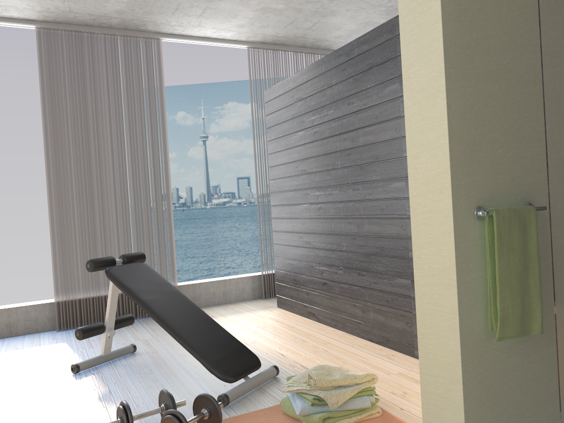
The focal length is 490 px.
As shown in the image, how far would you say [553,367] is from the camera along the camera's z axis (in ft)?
5.80

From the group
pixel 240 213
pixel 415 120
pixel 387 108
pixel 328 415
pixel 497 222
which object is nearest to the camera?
pixel 497 222

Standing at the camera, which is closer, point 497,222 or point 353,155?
point 497,222

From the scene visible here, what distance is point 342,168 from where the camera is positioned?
368 cm

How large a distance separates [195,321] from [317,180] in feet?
5.32

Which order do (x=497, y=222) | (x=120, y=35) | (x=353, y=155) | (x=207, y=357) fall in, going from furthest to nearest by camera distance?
(x=120, y=35)
(x=353, y=155)
(x=207, y=357)
(x=497, y=222)

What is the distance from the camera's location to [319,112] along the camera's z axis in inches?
154

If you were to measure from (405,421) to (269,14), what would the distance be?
11.9 feet

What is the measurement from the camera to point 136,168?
15.5ft

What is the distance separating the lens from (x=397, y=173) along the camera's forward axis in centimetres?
311

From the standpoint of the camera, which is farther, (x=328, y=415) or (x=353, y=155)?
(x=353, y=155)

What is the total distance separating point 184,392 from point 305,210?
6.39ft

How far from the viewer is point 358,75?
3415 mm

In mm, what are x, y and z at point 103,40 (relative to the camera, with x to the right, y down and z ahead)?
(-1678, -1606, 4586)

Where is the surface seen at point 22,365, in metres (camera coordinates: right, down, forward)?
(-1.82, 1.09, 3.43)

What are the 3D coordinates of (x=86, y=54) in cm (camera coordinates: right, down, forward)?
(-181, -145, 452)

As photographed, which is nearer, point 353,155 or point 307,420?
point 307,420

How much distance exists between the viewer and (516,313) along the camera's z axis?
5.20 ft

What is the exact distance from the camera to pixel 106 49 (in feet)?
15.1

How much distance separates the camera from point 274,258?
5.35 metres

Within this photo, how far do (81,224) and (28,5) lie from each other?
1890 millimetres

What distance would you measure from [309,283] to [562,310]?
9.88 ft

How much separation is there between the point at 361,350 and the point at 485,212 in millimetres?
1985
